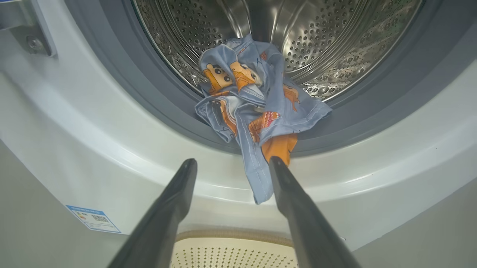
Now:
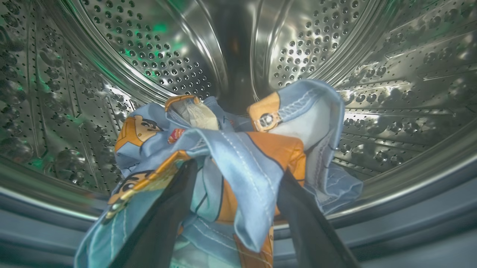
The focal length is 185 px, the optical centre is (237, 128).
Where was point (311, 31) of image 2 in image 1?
[313, 30]
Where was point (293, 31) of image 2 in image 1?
[301, 28]
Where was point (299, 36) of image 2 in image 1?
[305, 33]
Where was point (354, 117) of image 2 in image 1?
[335, 86]
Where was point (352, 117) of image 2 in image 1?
[333, 86]
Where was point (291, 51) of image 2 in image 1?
[299, 42]
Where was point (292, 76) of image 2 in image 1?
[298, 60]
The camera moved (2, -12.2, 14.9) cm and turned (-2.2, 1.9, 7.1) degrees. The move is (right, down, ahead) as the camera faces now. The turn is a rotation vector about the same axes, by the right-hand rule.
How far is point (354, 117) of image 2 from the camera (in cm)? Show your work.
Same point in image 1: (335, 86)
Lens distortion: small
Corrected for the turn = (335, 86) rotated by (2.2, -1.9, -7.1) degrees = (322, 68)
Disparity in y = 68 − 117 = -49 px
Pixels from centre = 68 − 128 = -60 px
Depth = (focal length × move down − pixels from centre × move ahead) / disparity = (185 × (-12.2) − (-60) × 14.9) / (-49) = (-2257 − (-894)) / (-49) = -1363 / (-49) = 27.8 cm
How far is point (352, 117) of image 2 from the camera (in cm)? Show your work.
Same point in image 1: (333, 86)
Lens distortion: small
Corrected for the turn = (333, 86) rotated by (2.2, -1.9, -7.1) degrees = (320, 68)
Disparity in y = 68 − 117 = -49 px
Pixels from centre = 68 − 128 = -60 px
Depth = (focal length × move down − pixels from centre × move ahead) / disparity = (185 × (-12.2) − (-60) × 14.9) / (-49) = (-2257 − (-894)) / (-49) = -1363 / (-49) = 27.8 cm
